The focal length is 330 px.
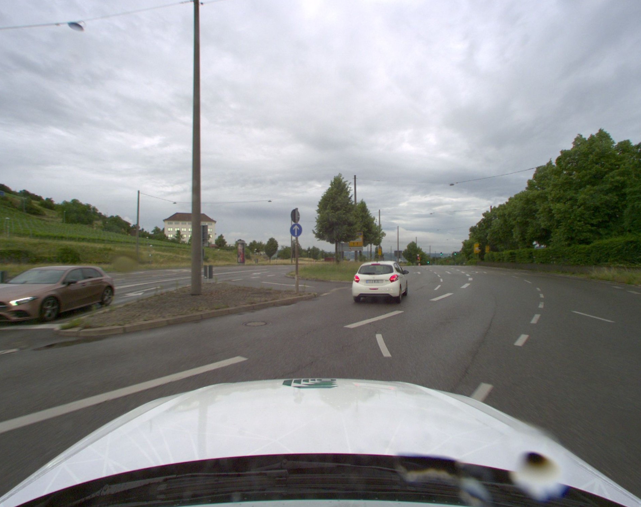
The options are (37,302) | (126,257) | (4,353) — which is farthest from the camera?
(126,257)

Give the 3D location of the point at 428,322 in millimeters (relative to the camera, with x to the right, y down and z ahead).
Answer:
(2505, 1603, 7834)

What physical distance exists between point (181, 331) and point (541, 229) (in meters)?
43.7

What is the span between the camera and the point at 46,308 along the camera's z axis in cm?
824

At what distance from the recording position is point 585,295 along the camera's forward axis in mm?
13452

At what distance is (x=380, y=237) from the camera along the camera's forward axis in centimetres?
6043

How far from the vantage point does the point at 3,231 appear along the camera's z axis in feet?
222

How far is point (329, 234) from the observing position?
35018mm

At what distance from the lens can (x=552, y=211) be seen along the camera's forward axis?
112 ft

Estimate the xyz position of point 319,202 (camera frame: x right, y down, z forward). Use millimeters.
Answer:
(-214, -5746, 37443)

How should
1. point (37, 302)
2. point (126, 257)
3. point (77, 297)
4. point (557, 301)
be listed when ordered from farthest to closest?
point (126, 257), point (557, 301), point (77, 297), point (37, 302)

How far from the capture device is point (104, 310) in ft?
30.1

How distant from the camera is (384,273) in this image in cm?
1102

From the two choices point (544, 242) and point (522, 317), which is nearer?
point (522, 317)

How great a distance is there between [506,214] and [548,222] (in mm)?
17096

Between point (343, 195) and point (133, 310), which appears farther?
point (343, 195)

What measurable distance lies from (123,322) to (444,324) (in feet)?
24.5

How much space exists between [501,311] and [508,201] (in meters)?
51.2

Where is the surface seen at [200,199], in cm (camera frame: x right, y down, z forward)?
(-478, -212, 1273)

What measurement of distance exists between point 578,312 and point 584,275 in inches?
837

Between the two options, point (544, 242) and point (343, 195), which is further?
point (544, 242)

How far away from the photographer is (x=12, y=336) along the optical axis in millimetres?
6666

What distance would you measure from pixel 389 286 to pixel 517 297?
5.49 meters
